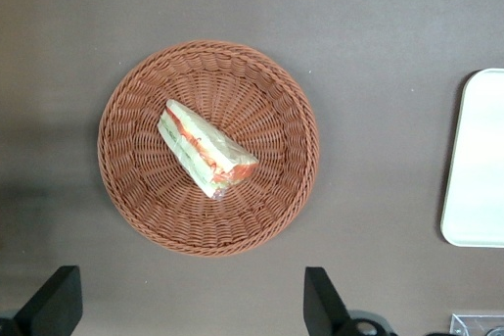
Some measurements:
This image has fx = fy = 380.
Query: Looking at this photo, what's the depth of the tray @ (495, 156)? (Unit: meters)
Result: I'd estimate 0.553 meters.
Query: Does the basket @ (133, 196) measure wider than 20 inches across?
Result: No.
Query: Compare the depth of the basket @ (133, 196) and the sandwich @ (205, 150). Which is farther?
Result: It's the basket.
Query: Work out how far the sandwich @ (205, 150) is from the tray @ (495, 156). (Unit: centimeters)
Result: Somewhere around 43.3 centimeters.
